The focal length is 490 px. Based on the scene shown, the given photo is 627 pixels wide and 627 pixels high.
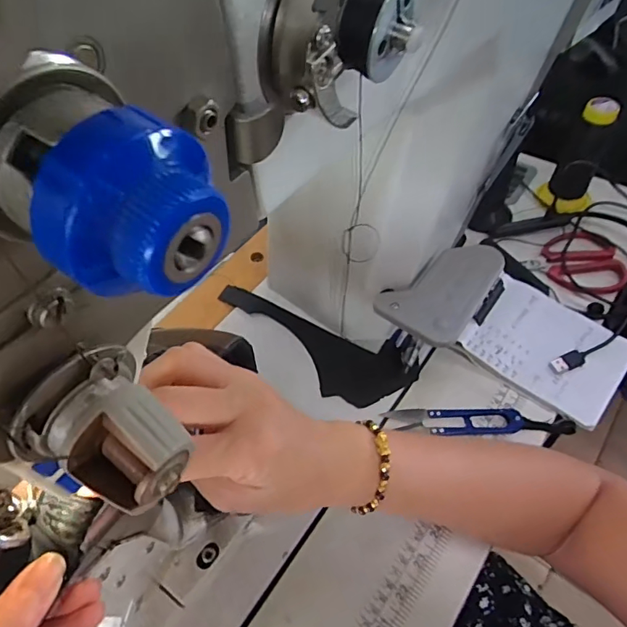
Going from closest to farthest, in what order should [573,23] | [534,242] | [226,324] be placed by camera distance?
[573,23] < [226,324] < [534,242]

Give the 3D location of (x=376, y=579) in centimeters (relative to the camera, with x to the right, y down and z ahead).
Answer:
(4.6, 19.6, 35.5)

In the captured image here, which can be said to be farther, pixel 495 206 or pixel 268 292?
pixel 495 206

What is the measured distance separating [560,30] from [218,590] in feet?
1.460

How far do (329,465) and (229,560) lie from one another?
6.51 inches

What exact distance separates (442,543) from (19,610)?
0.288m

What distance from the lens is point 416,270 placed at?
39.2 centimetres

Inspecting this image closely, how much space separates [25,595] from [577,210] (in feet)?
1.936

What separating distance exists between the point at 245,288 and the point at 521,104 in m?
0.296

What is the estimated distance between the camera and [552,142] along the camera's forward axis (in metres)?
0.600

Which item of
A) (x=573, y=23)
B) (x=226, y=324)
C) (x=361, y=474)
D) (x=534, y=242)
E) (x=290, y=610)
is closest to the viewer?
(x=361, y=474)

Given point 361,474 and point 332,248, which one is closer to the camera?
point 361,474

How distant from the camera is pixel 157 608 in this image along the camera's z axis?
13.28 inches

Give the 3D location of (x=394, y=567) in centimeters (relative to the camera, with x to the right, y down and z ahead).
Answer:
(6.0, 18.9, 36.0)

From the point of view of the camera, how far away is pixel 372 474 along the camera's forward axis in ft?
0.887

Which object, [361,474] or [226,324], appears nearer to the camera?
[361,474]

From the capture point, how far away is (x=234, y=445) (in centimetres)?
20.2

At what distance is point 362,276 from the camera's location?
0.382 m

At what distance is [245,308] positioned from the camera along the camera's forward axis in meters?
0.486

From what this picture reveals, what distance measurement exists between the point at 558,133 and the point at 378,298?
37.7cm

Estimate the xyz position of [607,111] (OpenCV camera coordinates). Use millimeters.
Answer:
(285, -196, 472)

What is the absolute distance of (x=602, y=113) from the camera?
1.561ft

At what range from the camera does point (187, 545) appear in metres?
0.357
